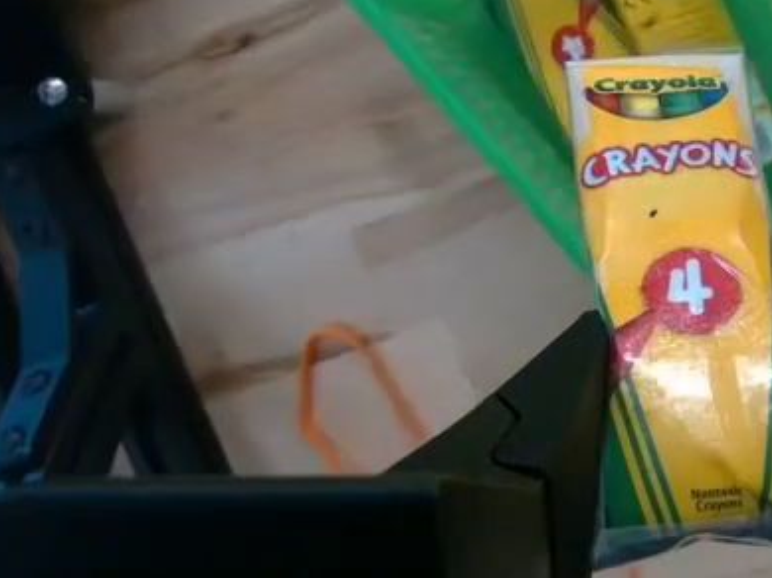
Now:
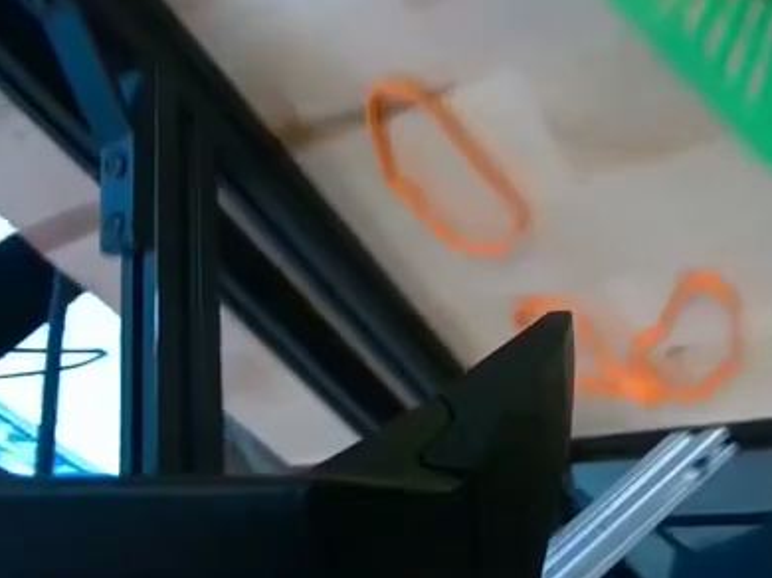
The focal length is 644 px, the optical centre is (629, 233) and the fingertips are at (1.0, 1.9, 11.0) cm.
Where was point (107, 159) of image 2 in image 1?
[28, 375]
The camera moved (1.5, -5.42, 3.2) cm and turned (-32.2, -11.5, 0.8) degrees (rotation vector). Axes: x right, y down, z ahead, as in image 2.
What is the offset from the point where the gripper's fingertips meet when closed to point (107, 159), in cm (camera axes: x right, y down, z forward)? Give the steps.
Same point in image 1: (28, 375)
Lens distortion: small
Corrected for the turn = (28, 375) rotated by (32.2, 11.5, -0.8) degrees = (219, 14)
Disparity in y = 14 - 159 = -145 px
Pixels from centre = 14 - 233 = -219 px
Depth = (focal length × move down - pixels from centre × move ahead) / disparity = (644 × (-5.42) - (-219) × 3.2) / (-145) = (-3490.48 - (-700.8)) / (-145) = -2789.68 / (-145) = 19.2 cm
Right of the camera ≈ -15.8 cm
Down from the camera ≈ -2.2 cm
From the fingertips = (right, down, depth) - fingertips = (-15.8, -2.2, 19.2) - (1.0, 1.9, 11.0) = (-16.8, -4.1, 8.2) cm
Would the fingertips close on that exact spot? no
